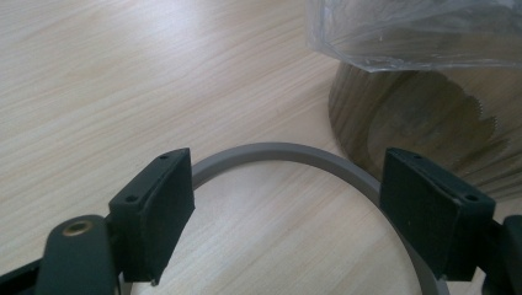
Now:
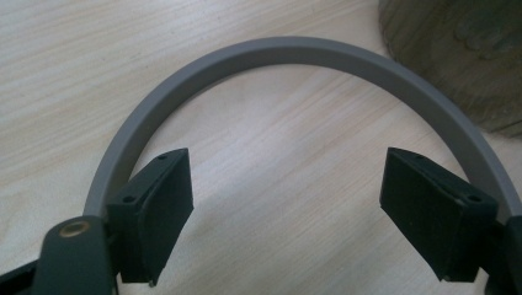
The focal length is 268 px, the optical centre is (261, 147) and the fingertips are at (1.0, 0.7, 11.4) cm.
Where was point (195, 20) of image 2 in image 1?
[184, 129]
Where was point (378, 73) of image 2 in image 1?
[328, 164]
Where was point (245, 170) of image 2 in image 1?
[227, 254]
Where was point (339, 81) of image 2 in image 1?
[299, 172]
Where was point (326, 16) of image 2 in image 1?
[288, 116]
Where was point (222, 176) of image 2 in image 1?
[209, 261]
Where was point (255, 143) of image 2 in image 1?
[234, 231]
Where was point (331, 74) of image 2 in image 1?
[293, 166]
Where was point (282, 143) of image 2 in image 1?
[255, 229]
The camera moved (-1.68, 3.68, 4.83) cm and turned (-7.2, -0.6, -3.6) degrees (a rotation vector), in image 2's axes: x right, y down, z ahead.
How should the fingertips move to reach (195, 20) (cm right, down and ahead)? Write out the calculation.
Match in image 1: (184, 129)
Lens distortion: small
Corrected for the turn = (184, 129) rotated by (7.2, 0.6, 3.6) degrees = (188, 90)
Parallax in y = 90 - 20 = 70 px
Pixels from centre = 90 - 147 = -57 px
Depth = (focal length * move down - pixels from centre * move ahead) / parallax = (268 * 3.68 - (-57) * 4.83) / 70 = (986.24 - (-275.31)) / 70 = 1261.55 / 70 = 18.0 cm
Right of the camera = (x - centre x) * depth / focal length = (195 - 261) * 18.0 / 268 = -4.4 cm
Down from the camera = (y - centre y) * depth / focal length = (20 - 147) * 18.0 / 268 = -8.5 cm
From the fingertips = (right, down, depth) - fingertips = (-4.4, -8.5, 18.0) - (1.0, 0.7, 11.4) = (-5.4, -9.2, 6.6) cm
Between the fingers? no
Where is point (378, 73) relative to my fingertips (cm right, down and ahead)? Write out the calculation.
Match in image 1: (328, 164)
Lens distortion: small
Corrected for the turn = (328, 164) rotated by (7.2, 0.6, 3.6) degrees = (331, 135)
Parallax in y = 135 - 73 = 62 px
Pixels from centre = 135 - 147 = -12 px
Depth = (focal length * move down - pixels from centre * move ahead) / parallax = (268 * 3.68 - (-12) * 4.83) / 62 = (986.24 - (-57.96)) / 62 = 1044.2 / 62 = 16.8 cm
Right of the camera = (x - centre x) * depth / focal length = (378 - 261) * 16.8 / 268 = 7.3 cm
Down from the camera = (y - centre y) * depth / focal length = (73 - 147) * 16.8 / 268 = -4.6 cm
From the fingertips = (right, down, depth) - fingertips = (7.3, -4.6, 16.8) - (1.0, 0.7, 11.4) = (6.3, -5.3, 5.4) cm
Between the fingers? no
